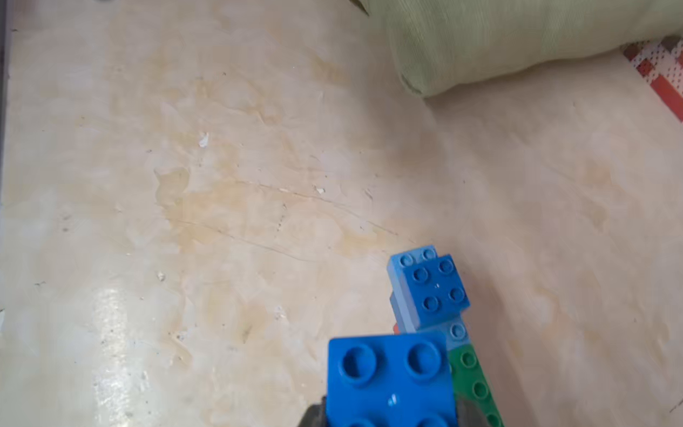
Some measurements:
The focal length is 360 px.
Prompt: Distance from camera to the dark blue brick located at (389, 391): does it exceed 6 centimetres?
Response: Yes

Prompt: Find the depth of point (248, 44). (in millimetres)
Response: 434 millimetres

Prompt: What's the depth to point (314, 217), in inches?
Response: 13.2 inches

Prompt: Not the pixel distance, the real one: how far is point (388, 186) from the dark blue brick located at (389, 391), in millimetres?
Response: 274 millimetres

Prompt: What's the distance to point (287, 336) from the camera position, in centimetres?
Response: 28.6 centimetres

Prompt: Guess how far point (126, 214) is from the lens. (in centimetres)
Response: 33.1 centimetres

